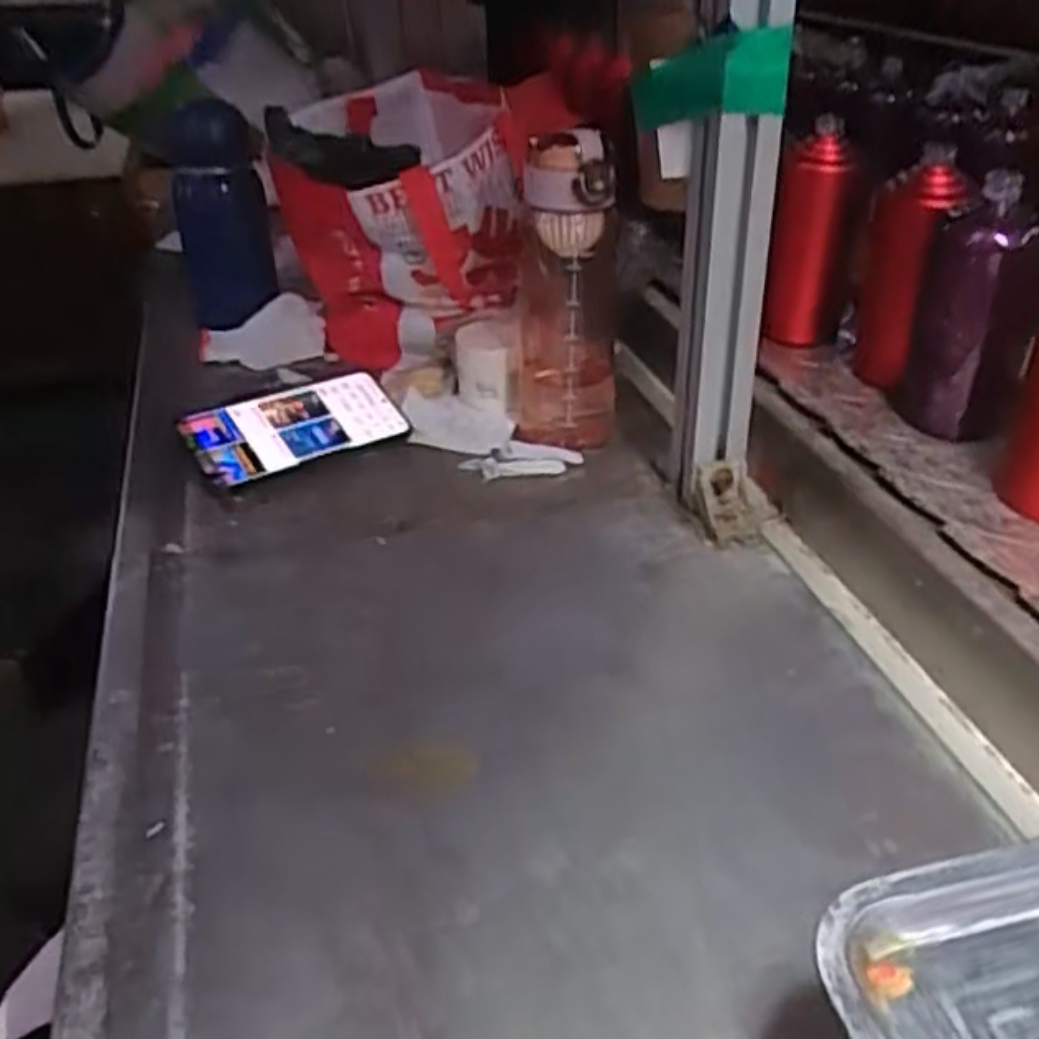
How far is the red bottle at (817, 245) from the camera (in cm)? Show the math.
Opposite edges: (831, 114), (797, 347)
Physical size ≈ 21.2 cm
Size in the image = √((831 - 797)² + (347 - 114)²) = 235 px
Focal length ≈ 990 px
Depth = focal length × physical size / size in the image = 990 × 21.2 / 235 = 89.3 cm
